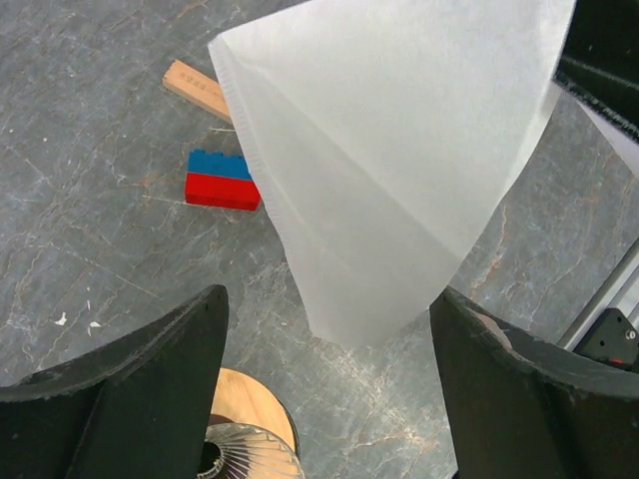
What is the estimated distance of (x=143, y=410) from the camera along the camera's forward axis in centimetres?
8.4

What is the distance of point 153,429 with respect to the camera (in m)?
0.09

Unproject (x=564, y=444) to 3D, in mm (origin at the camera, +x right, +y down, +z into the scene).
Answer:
(36, 30, 62)

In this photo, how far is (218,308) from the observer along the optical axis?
0.14 meters

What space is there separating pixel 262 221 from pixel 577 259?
1.222ft

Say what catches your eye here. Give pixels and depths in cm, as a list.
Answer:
- small wooden stick (197,88): 40.2 cm

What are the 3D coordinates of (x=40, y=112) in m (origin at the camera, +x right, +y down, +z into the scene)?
(-0.241, -0.110, 0.378)

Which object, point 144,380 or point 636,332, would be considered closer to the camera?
point 144,380

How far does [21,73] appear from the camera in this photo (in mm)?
380

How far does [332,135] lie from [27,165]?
0.35m

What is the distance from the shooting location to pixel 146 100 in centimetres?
40.3

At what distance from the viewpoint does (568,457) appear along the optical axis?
0.06 meters

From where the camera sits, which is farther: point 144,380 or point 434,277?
point 434,277

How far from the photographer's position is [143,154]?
0.39m

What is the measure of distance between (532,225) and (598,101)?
43.1 centimetres

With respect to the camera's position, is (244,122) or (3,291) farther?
(3,291)

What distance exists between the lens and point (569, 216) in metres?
0.51

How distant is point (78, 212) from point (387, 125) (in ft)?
1.12
